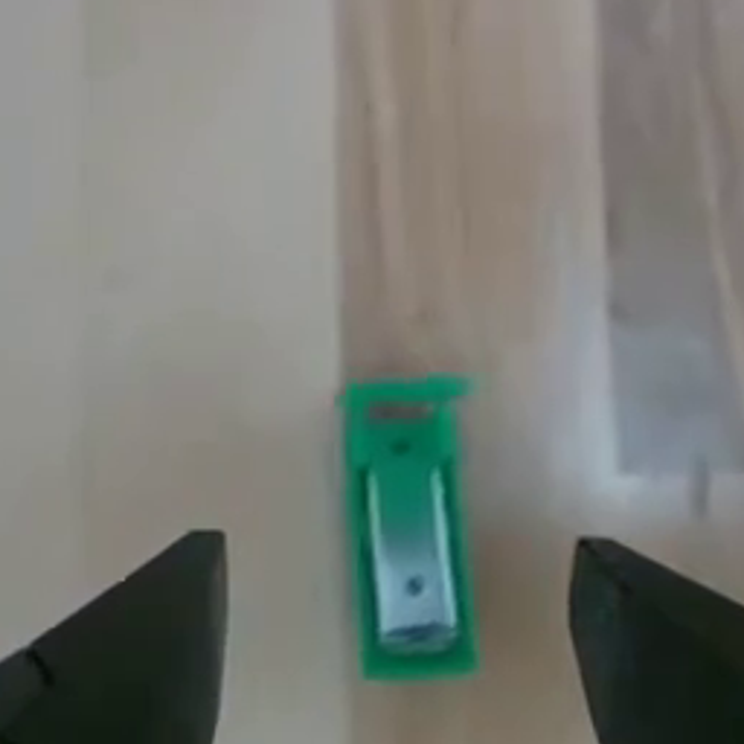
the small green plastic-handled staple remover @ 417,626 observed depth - 5.2 in
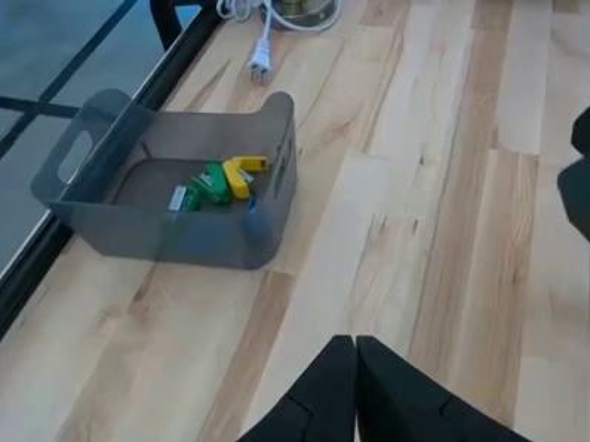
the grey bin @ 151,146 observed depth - 19.2 in
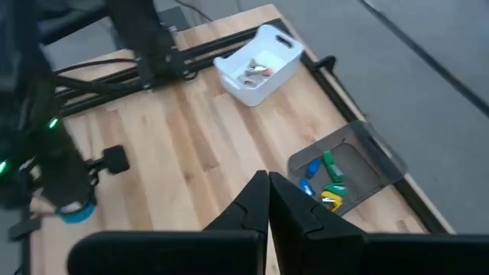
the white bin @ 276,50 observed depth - 26.9 in
